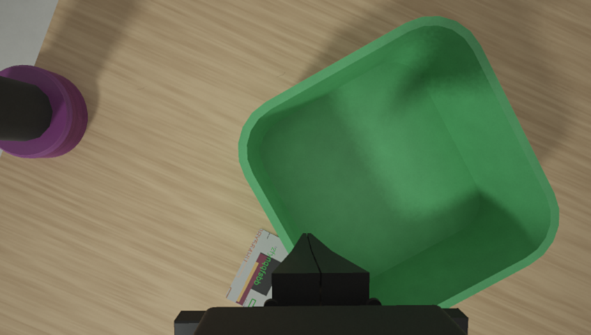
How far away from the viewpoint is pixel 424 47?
0.671 feet

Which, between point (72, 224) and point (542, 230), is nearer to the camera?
point (542, 230)

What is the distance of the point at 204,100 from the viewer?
24.7cm

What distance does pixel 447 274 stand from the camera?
0.207 meters

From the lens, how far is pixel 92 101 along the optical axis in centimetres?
24.6

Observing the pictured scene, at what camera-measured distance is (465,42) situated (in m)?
0.174

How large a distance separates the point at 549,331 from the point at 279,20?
446 mm

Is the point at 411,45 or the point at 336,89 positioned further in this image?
the point at 336,89

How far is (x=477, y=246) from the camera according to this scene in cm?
21.9

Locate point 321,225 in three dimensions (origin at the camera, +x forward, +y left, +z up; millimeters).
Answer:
(251, -28, -61)

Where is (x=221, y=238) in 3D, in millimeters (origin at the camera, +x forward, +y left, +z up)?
(254, 79, -76)

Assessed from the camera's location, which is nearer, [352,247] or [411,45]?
[411,45]

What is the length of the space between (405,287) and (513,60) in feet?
0.839

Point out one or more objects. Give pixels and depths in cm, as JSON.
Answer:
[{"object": "card", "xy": [257, 271], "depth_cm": 25.6}, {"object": "bin", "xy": [405, 167], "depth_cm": 24.8}]

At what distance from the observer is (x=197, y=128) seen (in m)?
0.248

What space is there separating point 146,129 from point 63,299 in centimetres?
20.7

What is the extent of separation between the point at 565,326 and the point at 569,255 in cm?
8.0

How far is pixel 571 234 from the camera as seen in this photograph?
0.838 ft
